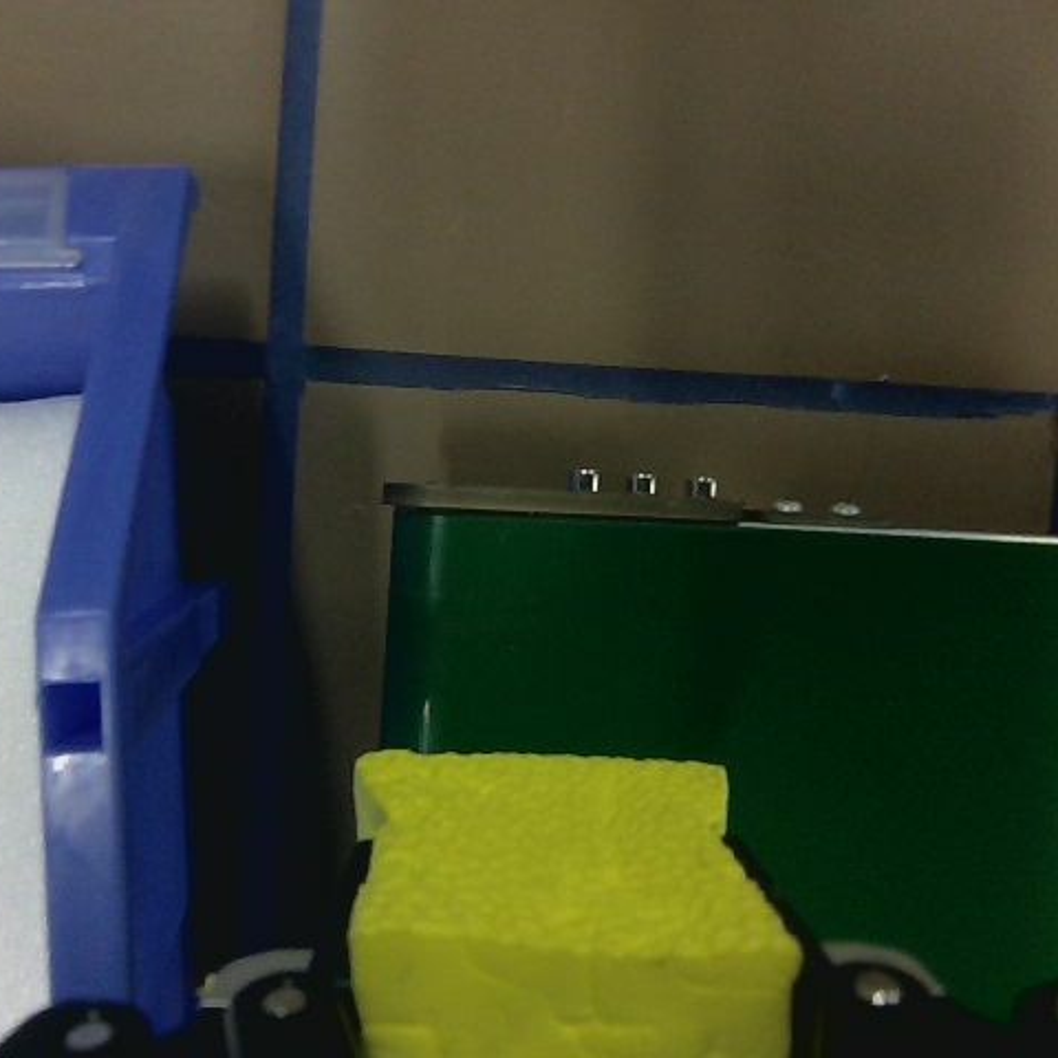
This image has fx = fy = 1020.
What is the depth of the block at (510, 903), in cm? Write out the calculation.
Real span: about 5.1 cm
Opposite edges: (353, 903), (770, 903)
Apparent span = 770 - 353 = 417 px
Distance = focal length * real span / apparent span = 1020 * 5.1 / 417 = 12.5 cm
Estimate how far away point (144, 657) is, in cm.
17.6
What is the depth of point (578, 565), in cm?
23.1
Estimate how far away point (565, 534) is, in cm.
23.0
